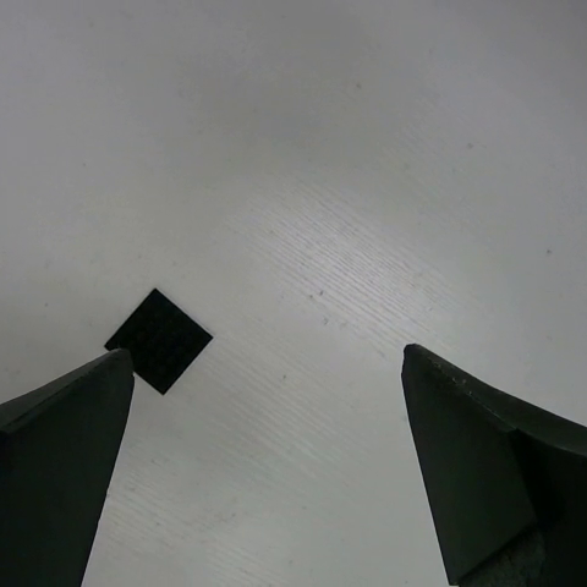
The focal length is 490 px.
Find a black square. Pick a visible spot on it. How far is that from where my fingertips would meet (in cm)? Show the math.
Where the fingertips would meet: at (266, 359), depth ≈ 14.9 cm
Black square: at (159, 341), depth ≈ 29.9 cm
Ahead = object depth - fingertip depth = 29.9 - 14.9 = 15.0 cm
Right of the fingertips ≈ -7.2 cm
Down from the fingertips ≈ 0.9 cm
Distance = √(ahead² + right² + down²) = √(15.0² + (-7.2)² + 0.9²) = 16.7 cm
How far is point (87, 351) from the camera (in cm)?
29.5
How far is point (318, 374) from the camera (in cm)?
31.3
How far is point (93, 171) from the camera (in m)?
0.295
